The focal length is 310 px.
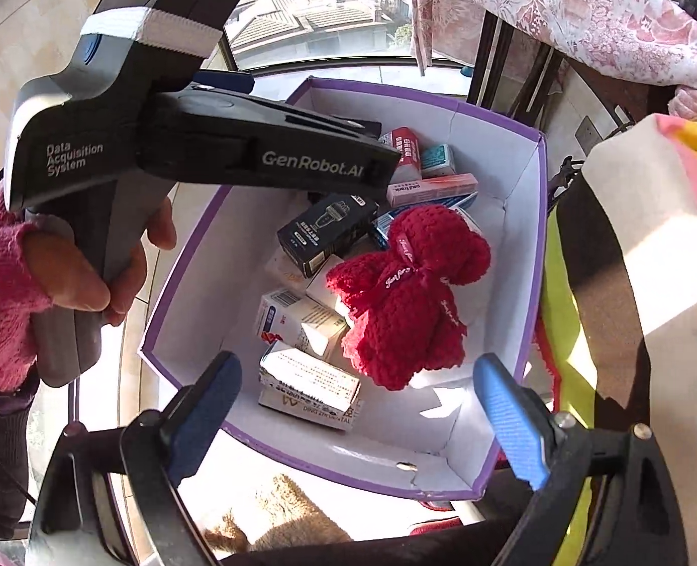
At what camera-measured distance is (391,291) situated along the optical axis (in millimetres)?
194

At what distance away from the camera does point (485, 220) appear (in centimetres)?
29.9

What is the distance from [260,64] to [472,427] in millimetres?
1272

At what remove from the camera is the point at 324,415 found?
0.234m

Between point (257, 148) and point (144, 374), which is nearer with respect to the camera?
point (257, 148)

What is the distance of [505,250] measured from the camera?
0.265 meters

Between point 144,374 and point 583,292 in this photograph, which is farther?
point 144,374

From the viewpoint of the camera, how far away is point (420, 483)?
15.4 centimetres

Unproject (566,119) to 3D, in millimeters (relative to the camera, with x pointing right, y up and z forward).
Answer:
(613, 459, 621)

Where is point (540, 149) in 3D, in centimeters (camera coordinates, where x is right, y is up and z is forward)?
(16.3, 11.2, 20.8)

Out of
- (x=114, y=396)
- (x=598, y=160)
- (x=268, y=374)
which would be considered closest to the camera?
(x=598, y=160)

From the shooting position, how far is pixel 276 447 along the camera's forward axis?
15.7 cm

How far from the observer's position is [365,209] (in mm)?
247

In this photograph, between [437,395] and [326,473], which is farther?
[437,395]

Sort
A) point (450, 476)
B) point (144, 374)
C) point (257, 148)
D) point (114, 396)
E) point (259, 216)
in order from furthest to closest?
1. point (144, 374)
2. point (114, 396)
3. point (259, 216)
4. point (450, 476)
5. point (257, 148)

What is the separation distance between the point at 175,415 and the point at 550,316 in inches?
7.41

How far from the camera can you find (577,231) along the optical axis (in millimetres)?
122

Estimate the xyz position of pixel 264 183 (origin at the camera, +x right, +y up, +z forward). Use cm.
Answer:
(-2.3, 2.6, 7.8)

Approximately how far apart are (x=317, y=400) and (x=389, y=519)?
23.25 inches

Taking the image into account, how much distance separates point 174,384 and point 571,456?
0.197 metres

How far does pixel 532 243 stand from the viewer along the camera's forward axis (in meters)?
0.191

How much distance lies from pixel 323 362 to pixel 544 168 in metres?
0.230

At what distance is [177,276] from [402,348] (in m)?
0.158
